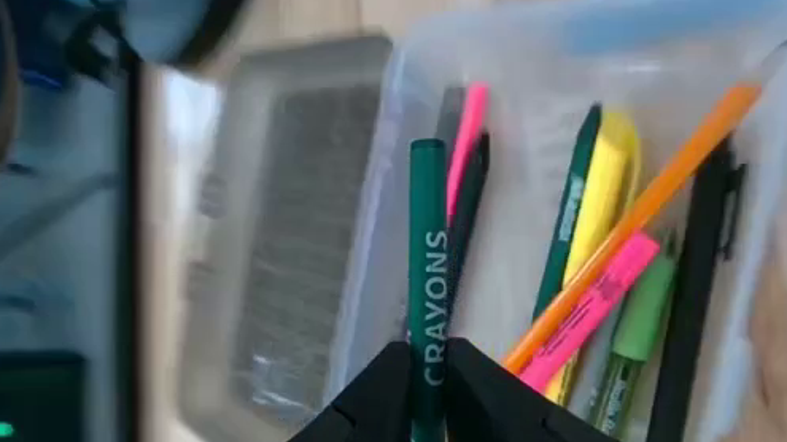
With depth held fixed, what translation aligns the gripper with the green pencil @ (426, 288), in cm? left: 0.2cm; up: 2.0cm
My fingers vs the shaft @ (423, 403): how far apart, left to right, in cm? left: 0.3cm
